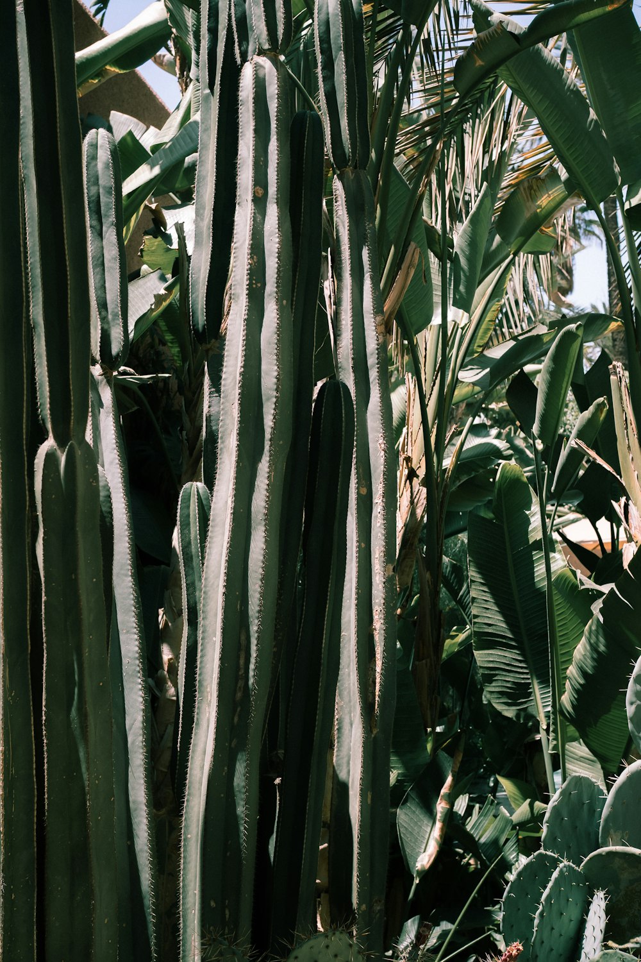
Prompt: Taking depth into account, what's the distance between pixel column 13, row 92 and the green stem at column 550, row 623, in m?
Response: Looks like 1.74 m.

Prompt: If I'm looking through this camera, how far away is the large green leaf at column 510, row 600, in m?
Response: I'd estimate 3.21 m.

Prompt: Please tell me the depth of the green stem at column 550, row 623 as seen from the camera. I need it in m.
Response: I'd estimate 2.76 m.

